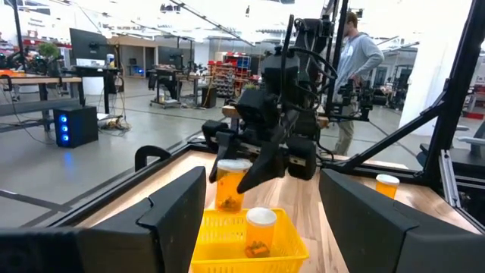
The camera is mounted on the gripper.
**Question:** How far away from the fingertips is the round white cap seen at (233, 165)? Use inches.
**Answer:** 9.4

